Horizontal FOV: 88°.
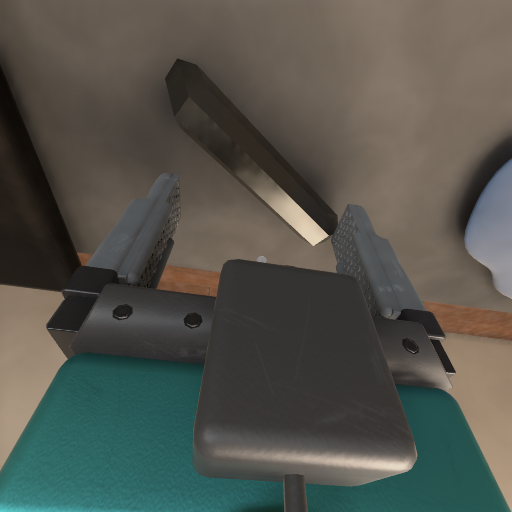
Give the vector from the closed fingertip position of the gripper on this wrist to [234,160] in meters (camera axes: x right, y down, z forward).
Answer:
(-0.015, -0.022, -0.021)

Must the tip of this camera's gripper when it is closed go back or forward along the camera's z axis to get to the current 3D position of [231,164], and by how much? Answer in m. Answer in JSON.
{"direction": "back", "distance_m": 0.019}

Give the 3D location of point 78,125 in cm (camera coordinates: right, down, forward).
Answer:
(-10.6, -7.8, 15.7)

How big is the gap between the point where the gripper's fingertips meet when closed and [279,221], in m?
0.046

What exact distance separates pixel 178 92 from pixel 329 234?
0.111m

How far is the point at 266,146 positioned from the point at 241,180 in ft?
0.087

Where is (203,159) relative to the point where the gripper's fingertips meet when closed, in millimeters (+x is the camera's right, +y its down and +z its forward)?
(-37, -35, 13)

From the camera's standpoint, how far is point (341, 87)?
139 millimetres

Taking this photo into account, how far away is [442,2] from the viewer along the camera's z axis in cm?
11.6

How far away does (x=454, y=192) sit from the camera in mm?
178

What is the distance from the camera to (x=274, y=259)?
22.7 centimetres

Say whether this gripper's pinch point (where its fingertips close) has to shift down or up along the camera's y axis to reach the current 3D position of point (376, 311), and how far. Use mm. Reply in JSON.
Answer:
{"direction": "down", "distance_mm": 50}

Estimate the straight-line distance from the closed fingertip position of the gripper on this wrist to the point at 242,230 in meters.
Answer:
0.053

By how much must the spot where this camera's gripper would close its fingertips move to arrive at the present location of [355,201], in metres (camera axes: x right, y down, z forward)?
(0.067, -0.011, 0.030)

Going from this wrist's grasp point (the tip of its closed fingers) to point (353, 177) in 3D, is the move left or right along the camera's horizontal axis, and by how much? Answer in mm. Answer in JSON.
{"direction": "right", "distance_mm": 61}

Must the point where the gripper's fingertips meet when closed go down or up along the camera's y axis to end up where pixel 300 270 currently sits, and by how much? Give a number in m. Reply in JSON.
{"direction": "down", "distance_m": 0.030}

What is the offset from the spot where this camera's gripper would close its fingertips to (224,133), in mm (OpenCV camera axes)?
(-19, -32, -29)

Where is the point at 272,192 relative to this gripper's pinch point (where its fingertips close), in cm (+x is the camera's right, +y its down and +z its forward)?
(0.6, -0.8, -1.1)

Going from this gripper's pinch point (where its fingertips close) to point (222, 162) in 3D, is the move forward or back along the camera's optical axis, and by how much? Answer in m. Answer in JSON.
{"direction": "back", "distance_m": 0.019}

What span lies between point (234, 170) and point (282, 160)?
35 mm
